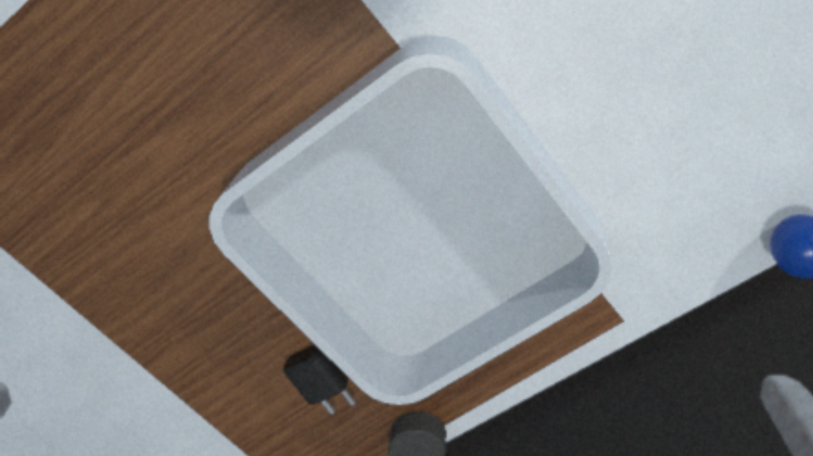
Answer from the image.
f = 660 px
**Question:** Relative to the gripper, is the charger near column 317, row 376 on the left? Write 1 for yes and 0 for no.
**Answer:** 1

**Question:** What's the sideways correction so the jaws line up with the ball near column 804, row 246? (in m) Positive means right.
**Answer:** +0.232

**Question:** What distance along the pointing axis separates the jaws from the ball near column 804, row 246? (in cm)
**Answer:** 29.8

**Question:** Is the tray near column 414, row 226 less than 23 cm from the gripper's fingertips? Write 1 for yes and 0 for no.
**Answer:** 0

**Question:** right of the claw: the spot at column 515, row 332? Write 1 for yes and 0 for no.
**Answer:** 1

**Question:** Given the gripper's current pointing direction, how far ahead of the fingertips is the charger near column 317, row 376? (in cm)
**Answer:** 32.4

